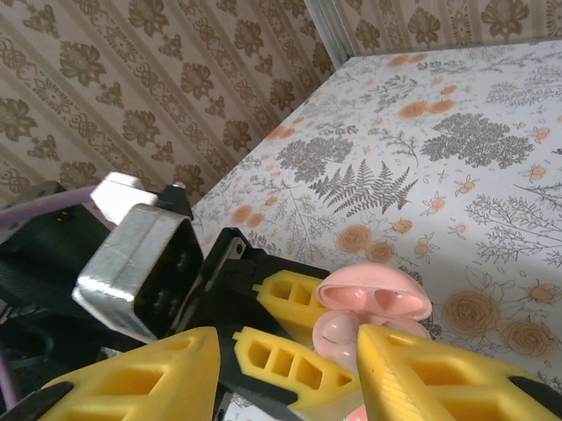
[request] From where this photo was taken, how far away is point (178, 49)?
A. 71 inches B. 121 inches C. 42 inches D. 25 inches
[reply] D. 25 inches
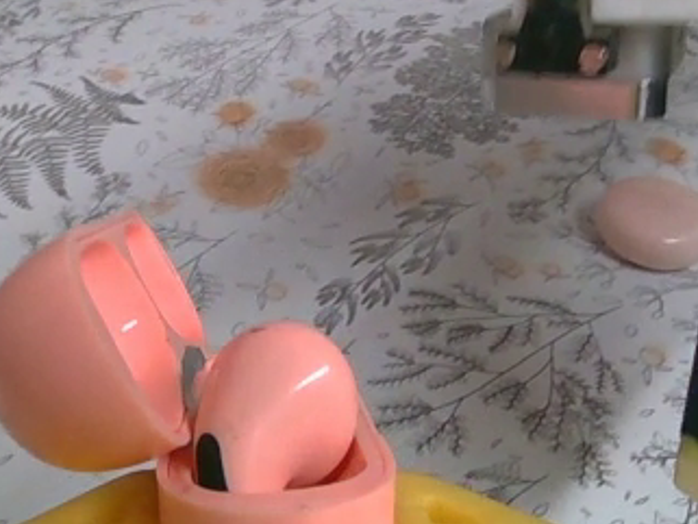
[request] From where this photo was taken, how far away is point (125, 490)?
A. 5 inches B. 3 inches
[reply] B. 3 inches
